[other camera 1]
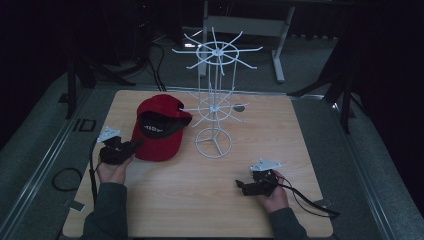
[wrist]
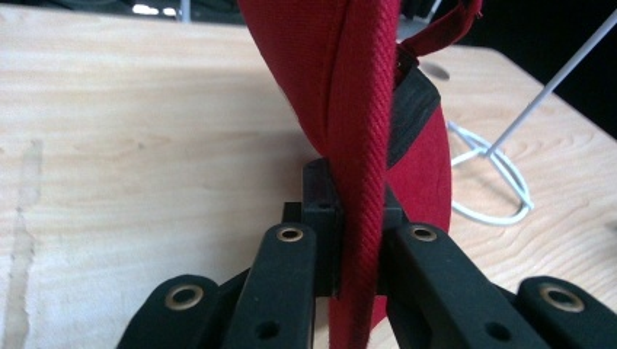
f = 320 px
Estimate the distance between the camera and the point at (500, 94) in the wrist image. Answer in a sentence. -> Along the camera's viewing axis, the point at (500, 94) in the wrist image is 19.2 inches out.
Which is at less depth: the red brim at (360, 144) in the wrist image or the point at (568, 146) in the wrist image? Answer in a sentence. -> In the comparison between the red brim at (360, 144) in the wrist image and the point at (568, 146) in the wrist image, the closer to the camera is the red brim at (360, 144) in the wrist image.
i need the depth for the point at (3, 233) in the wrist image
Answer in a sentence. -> The photo places the point at (3, 233) in the wrist image at a depth of 6.6 inches.
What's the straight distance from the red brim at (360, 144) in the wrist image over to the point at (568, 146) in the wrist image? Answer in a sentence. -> Taking depth into account, the red brim at (360, 144) in the wrist image and the point at (568, 146) in the wrist image are 19.6 inches apart.
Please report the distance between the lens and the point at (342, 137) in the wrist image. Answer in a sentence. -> The z-distance from the camera to the point at (342, 137) in the wrist image is 3.6 inches.
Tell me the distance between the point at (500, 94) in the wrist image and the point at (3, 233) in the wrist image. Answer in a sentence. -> The distance of the point at (500, 94) in the wrist image from the point at (3, 233) in the wrist image is about 22.9 inches.
